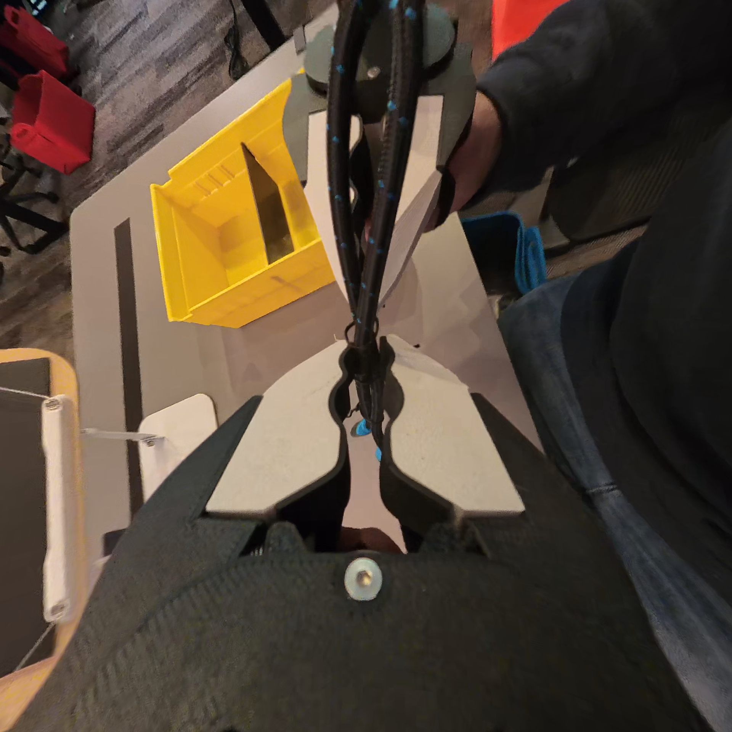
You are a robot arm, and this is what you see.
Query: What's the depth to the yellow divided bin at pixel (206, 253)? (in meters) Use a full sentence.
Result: The yellow divided bin at pixel (206, 253) appears at a camera distance of 0.467m.
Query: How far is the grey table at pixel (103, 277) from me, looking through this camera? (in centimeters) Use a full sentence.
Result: The grey table at pixel (103, 277) is at a depth of 61.9cm.
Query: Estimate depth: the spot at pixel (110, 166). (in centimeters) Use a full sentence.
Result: The spot at pixel (110, 166) has a depth from the camera of 192.7cm.
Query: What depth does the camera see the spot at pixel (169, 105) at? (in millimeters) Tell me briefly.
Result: The spot at pixel (169, 105) is at a depth of 1786mm.
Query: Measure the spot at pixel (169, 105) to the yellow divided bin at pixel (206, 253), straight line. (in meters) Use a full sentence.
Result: The straight-line distance between the spot at pixel (169, 105) and the yellow divided bin at pixel (206, 253) is 2.087m.
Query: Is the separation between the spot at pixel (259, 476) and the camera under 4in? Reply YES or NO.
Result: YES
